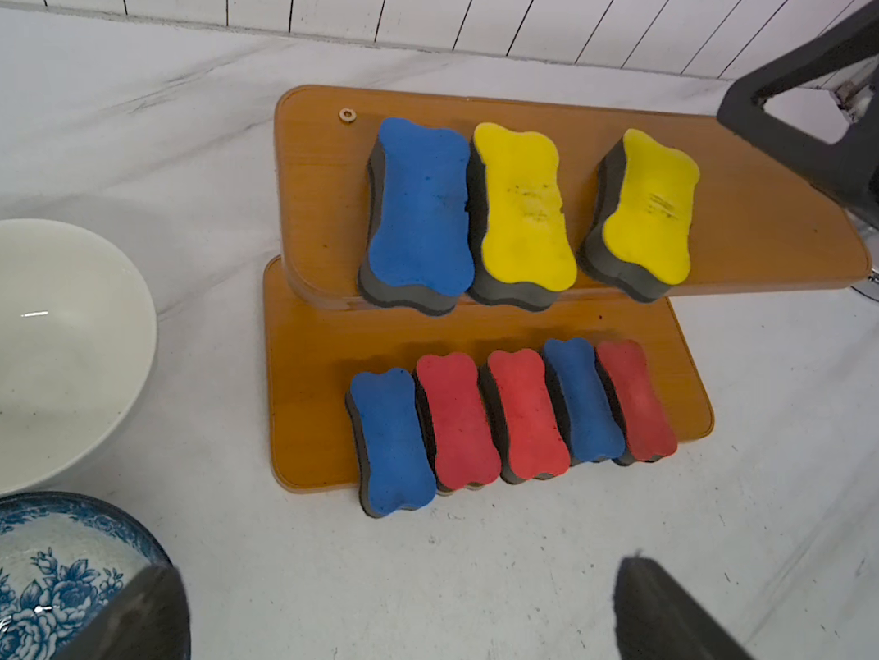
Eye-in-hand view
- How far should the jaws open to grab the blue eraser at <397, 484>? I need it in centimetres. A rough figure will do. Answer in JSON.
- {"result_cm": 3}
